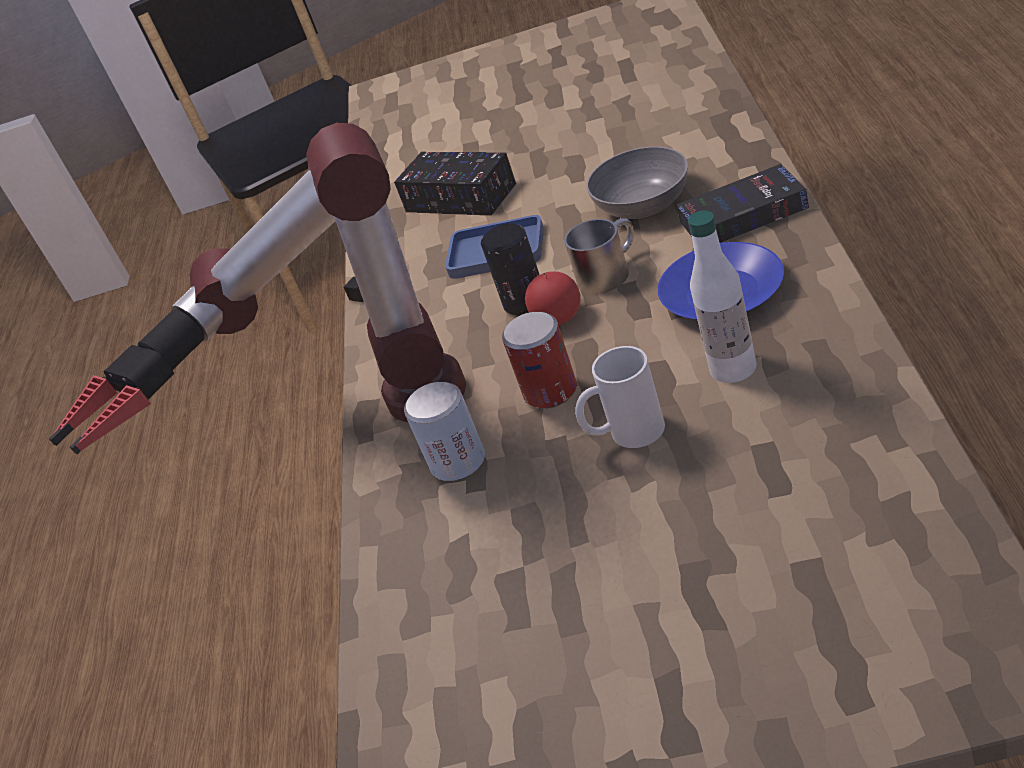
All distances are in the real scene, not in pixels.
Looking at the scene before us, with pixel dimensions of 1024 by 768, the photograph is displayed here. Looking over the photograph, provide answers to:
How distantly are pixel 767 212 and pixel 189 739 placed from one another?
1.46 meters

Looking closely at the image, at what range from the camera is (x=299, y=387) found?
307.8cm

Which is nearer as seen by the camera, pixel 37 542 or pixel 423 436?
pixel 423 436

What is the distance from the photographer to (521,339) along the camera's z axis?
1.53 meters

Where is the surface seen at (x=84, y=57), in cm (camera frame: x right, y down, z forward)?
(-151.5, -115.7, 429.4)

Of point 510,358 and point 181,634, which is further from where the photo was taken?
point 181,634

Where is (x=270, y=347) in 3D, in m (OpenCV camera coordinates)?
(-0.649, -0.098, 3.257)

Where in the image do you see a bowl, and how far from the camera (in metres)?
[638,182], 1.930 metres

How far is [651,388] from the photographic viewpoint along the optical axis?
1451mm

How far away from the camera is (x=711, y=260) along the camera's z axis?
1426mm

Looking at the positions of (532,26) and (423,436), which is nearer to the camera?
(423,436)

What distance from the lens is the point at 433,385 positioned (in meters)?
1.51

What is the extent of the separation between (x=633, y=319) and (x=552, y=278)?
126mm

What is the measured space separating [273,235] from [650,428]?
0.54 metres

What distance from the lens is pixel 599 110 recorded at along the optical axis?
2.17 meters

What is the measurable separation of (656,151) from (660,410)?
0.59 metres

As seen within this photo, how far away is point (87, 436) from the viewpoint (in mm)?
1552

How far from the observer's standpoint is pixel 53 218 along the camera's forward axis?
3576mm
